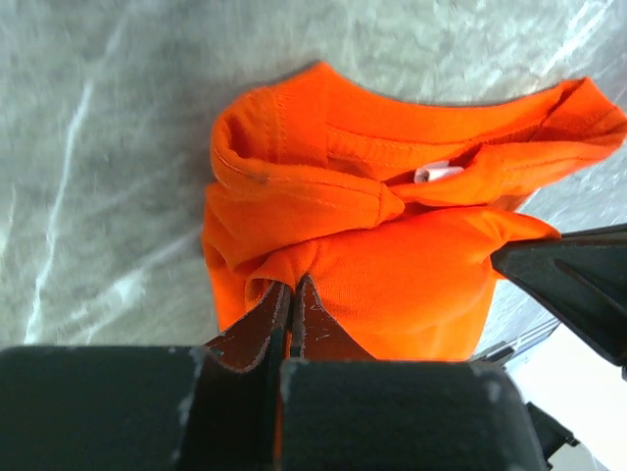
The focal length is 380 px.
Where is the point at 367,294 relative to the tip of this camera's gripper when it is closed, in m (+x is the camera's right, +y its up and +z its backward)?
(0.029, -0.006, -0.008)

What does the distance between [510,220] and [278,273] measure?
0.441 feet

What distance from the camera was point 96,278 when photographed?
0.436 feet

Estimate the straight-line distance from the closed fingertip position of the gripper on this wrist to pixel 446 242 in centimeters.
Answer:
7.7

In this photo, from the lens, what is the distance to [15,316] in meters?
0.125

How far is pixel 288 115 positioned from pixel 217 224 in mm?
46

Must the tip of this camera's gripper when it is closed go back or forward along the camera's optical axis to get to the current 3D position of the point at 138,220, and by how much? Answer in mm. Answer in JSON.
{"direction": "back", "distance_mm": 21}

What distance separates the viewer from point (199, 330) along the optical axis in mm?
179

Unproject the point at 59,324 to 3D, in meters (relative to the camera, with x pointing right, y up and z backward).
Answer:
(-0.091, -0.031, -0.136)

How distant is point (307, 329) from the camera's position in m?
0.090

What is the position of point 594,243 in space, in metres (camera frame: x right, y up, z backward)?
(0.139, -0.003, -0.186)

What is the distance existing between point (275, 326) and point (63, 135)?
0.248ft

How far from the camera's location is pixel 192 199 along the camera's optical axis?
134mm

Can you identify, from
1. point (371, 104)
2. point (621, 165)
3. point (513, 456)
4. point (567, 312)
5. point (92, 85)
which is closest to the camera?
point (513, 456)

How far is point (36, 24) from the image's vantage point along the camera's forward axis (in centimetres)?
8.5

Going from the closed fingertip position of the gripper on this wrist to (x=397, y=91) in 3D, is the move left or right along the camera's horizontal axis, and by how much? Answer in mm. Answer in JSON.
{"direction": "right", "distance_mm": 40}

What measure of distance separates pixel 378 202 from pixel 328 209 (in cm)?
2.4

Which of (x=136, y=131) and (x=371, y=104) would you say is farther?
(x=371, y=104)

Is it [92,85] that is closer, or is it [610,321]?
[92,85]

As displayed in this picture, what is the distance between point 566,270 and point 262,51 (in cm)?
18.3

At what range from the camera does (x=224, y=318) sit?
6.43 inches

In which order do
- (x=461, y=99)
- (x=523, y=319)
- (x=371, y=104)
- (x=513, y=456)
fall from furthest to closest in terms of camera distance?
(x=523, y=319) > (x=461, y=99) > (x=371, y=104) > (x=513, y=456)

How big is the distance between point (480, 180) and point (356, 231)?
7.2 cm

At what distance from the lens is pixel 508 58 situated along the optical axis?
0.177m

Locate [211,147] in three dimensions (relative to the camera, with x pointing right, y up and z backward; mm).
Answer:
(-32, 28, -120)

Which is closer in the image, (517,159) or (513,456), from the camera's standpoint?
(513,456)

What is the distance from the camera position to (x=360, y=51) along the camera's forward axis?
133 millimetres
